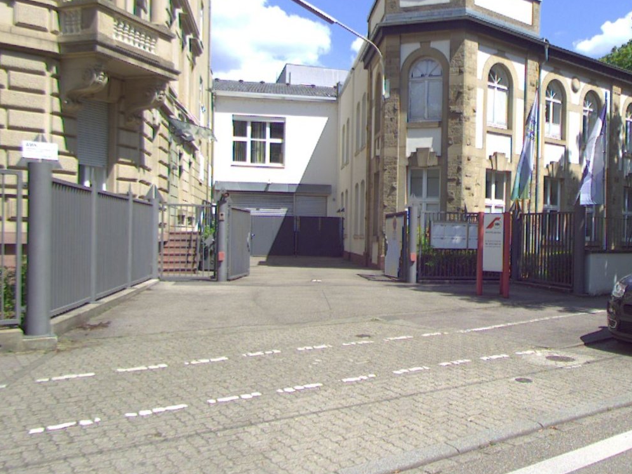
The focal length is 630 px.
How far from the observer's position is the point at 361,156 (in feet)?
88.8

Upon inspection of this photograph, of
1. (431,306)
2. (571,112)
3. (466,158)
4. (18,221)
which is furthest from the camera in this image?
(571,112)

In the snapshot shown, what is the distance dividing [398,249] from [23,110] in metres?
9.15

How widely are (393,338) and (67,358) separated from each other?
12.9 feet

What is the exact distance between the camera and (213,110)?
36116mm

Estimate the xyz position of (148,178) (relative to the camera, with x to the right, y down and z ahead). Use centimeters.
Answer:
(-412, -141, 1657)

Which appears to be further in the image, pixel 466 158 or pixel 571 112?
pixel 571 112

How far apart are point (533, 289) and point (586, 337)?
5.76m

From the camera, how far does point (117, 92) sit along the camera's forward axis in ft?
49.0

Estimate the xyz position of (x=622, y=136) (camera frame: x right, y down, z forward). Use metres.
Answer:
(12.67, -4.06, 24.70)

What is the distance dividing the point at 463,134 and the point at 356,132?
9.95m

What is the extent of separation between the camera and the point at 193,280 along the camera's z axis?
15899 mm

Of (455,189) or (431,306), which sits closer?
(431,306)

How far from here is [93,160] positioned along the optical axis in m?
14.6

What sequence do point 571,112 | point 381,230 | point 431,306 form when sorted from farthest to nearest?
point 571,112 → point 381,230 → point 431,306

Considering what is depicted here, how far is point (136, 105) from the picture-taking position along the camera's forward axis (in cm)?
1496

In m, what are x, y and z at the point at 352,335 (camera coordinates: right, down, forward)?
(0.51, 1.31, 8.68)

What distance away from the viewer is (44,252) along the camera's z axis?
7.81 meters

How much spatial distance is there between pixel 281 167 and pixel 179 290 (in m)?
23.5

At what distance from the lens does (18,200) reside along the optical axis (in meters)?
7.74

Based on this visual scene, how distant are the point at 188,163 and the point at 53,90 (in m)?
13.8

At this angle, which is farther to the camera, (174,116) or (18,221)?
(174,116)

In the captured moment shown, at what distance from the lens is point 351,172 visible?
30.0 metres
